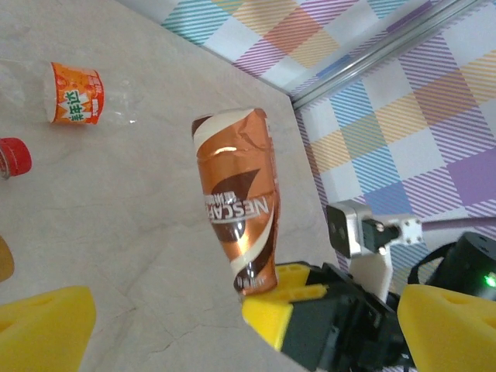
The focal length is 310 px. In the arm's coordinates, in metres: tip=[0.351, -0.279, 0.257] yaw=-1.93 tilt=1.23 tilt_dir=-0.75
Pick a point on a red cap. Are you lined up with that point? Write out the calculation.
Red cap: at (14, 155)
Going straight down, the gripper lands at: (10, 357)
Error right in the image ≈ -0.061 m
Error up in the image ≈ 0.128 m
Image right, in the arm's axes = (cos(yaw), sin(yaw)) = (cos(-1.93), sin(-1.93)) = (-0.352, -0.936)
Image up, in the arm's axes = (-sin(yaw), cos(yaw)) = (0.936, -0.352)
Move = error right × image right + error up × image up = -0.061 × (-0.352, -0.936) + 0.128 × (0.936, -0.352) = (0.141, 0.012) m
New position = tip + move = (0.351, -0.279) + (0.141, 0.012) = (0.492, -0.267) m
Length of the move = √(0.141² + 0.012²) = 0.142 m
Lined up (within 0.02 m)? 0.142 ≥ 0.02, so no
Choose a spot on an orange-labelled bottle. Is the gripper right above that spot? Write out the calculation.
Orange-labelled bottle: at (76, 93)
Going straight down, the gripper lands at: (10, 357)
Error right in the image ≈ -0.044 m, ignoring height (the point only appears right of the landing spot because of the viewpoint)
Error up in the image ≈ 0.207 m
Image right, in the arm's axes = (cos(yaw), sin(yaw)) = (cos(-1.93), sin(-1.93)) = (-0.352, -0.936)
Image up, in the arm's axes = (-sin(yaw), cos(yaw)) = (0.936, -0.352)
Move = error right × image right + error up × image up = -0.044 × (-0.352, -0.936) + 0.207 × (0.936, -0.352) = (0.209, -0.032) m
New position = tip + move = (0.351, -0.279) + (0.209, -0.032) = (0.560, -0.311) m
Length of the move = √(0.209² + (-0.032)²) = 0.211 m
Lined up (within 0.02 m)? 0.211 ≥ 0.02, so no
